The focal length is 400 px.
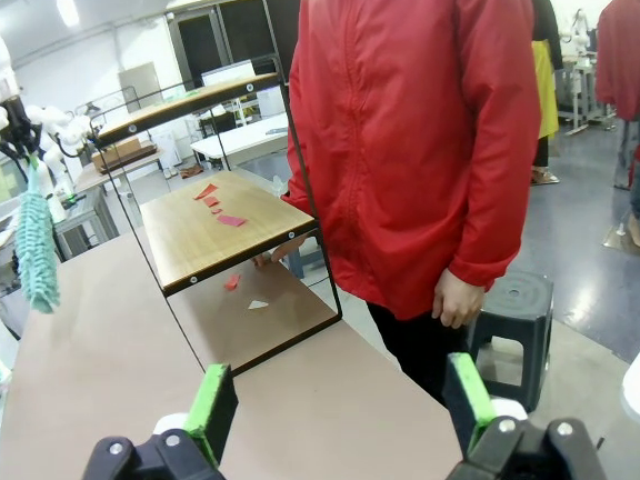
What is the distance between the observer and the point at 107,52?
4.910m

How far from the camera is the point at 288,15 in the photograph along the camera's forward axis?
22.573 ft

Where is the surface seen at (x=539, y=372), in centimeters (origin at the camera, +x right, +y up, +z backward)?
(68.2, -40.7, -106.1)

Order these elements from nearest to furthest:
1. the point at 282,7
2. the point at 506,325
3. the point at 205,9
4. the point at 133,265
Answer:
the point at 133,265, the point at 506,325, the point at 205,9, the point at 282,7

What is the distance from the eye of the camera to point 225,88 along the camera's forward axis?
15.37 inches

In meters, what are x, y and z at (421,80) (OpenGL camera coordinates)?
(0.124, 0.196, -0.452)

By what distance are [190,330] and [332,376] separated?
274mm

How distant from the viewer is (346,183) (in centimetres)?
61.0

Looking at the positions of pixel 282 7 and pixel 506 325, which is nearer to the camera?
pixel 506 325

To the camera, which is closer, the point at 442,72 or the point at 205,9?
the point at 442,72

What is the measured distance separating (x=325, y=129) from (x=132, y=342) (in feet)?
1.566

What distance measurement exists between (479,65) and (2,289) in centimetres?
283.9

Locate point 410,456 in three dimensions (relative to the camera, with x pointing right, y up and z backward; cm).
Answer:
(8.9, -21.1, -34.5)

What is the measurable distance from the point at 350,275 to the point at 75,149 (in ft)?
7.067

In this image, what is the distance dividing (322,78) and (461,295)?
37.5 cm

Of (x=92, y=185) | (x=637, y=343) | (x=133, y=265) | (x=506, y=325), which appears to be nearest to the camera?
(x=133, y=265)

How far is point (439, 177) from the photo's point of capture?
1.664ft

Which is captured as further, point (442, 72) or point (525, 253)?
point (525, 253)

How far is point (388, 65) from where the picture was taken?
46.4cm

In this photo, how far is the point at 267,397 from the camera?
18.06 inches

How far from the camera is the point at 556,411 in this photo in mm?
1078

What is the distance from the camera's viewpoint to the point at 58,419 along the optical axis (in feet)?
1.556

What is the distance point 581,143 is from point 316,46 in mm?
3617
